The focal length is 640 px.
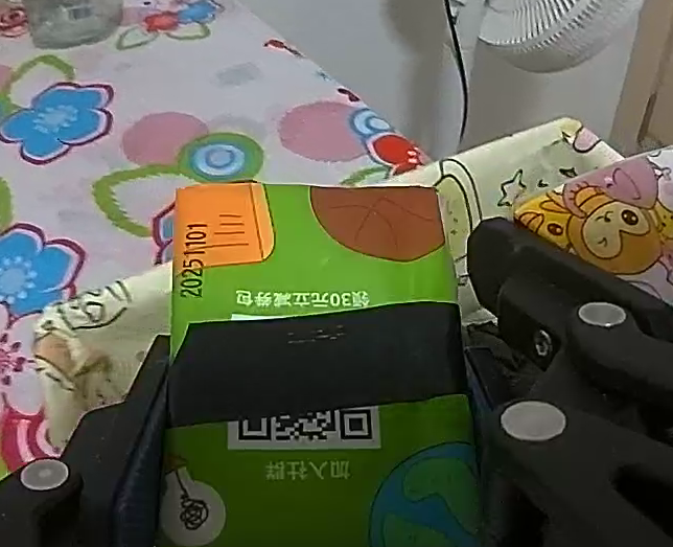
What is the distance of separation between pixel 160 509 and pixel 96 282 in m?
0.226

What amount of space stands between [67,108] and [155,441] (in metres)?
0.367

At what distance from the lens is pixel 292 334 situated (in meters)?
0.106

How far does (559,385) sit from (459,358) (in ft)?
0.087

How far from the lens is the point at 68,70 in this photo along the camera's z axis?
0.433 meters

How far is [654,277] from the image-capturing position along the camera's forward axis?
0.110m

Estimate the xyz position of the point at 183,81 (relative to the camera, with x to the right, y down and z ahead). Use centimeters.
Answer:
(-10.5, -13.0, 41.6)

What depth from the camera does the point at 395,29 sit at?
0.823 meters

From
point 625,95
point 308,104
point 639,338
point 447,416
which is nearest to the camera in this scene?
point 639,338

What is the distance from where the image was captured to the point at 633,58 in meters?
1.134

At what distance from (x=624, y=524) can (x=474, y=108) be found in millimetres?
1041

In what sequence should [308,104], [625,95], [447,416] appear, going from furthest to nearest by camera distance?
[625,95], [308,104], [447,416]

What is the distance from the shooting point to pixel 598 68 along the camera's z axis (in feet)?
3.802

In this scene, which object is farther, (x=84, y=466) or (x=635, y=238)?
(x=635, y=238)

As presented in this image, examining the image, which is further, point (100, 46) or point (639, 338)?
point (100, 46)

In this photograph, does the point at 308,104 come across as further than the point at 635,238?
Yes

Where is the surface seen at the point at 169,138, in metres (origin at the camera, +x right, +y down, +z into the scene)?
(-0.100, -0.080, 0.371)

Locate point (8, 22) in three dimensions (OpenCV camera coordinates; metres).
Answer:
(-0.297, -0.219, 0.494)

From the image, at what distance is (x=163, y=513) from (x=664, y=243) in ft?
0.336

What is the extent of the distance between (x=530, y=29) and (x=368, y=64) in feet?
0.873

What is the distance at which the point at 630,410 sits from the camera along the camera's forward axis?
0.072m

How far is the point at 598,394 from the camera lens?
0.248 ft

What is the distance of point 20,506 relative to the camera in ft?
0.232
